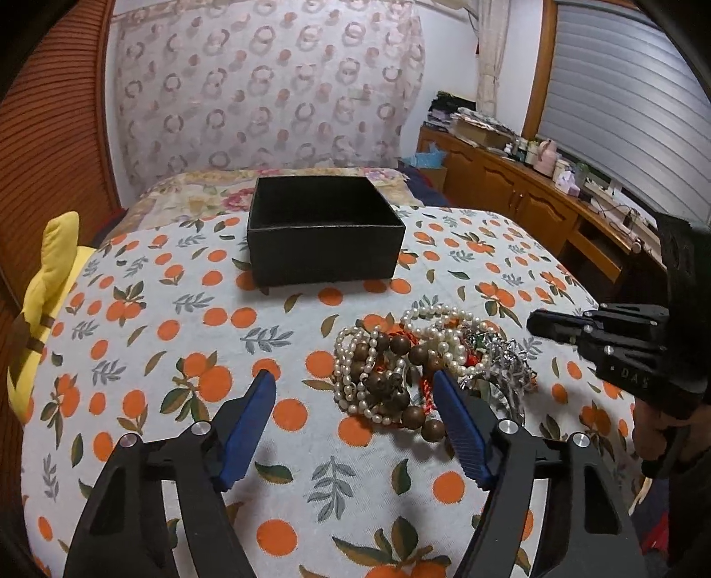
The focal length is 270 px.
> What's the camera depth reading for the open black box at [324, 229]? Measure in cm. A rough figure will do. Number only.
20
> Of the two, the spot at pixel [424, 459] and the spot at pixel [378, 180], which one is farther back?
spot at pixel [378, 180]
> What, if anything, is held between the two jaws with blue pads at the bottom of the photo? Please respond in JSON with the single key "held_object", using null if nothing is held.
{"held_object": null}
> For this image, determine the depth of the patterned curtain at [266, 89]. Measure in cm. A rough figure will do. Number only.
140
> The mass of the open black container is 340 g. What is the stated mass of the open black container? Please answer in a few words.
340 g
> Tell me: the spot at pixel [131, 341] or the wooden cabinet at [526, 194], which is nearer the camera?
spot at pixel [131, 341]
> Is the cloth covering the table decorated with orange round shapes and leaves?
Yes, the cloth is decorated with orange round shapes and leaves.
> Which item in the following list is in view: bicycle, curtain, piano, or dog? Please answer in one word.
Curtain
